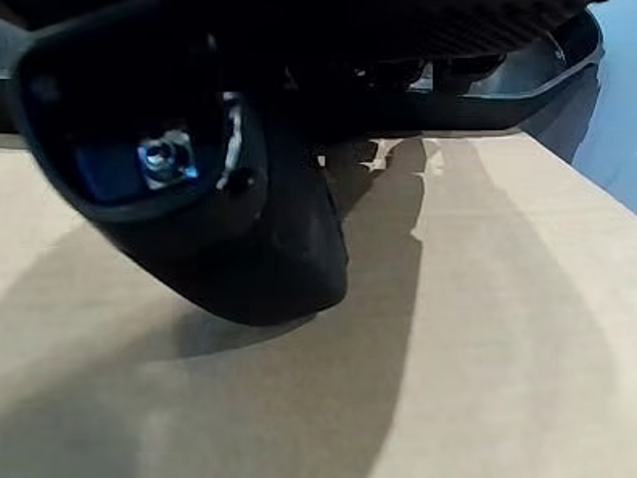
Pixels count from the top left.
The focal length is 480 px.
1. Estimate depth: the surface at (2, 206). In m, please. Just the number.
0.126
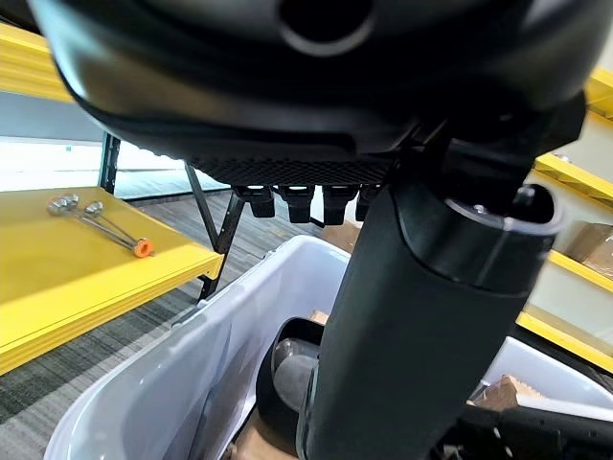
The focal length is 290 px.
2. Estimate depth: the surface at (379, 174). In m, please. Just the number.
0.077
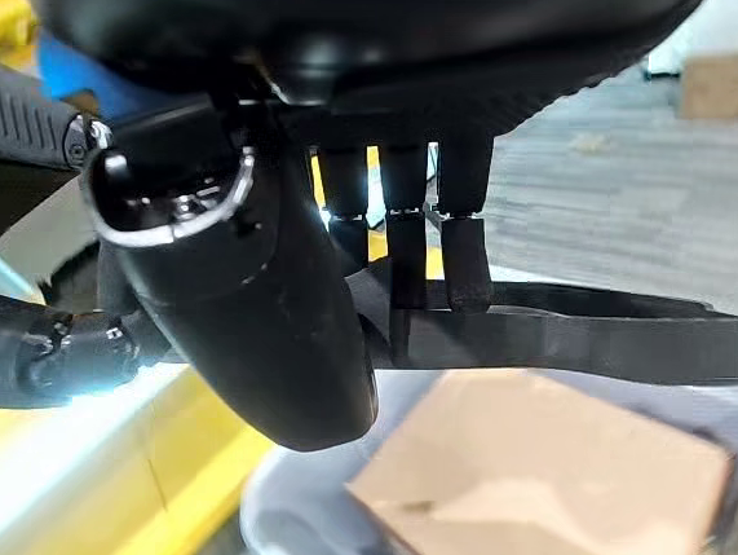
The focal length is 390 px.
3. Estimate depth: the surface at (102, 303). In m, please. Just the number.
0.139
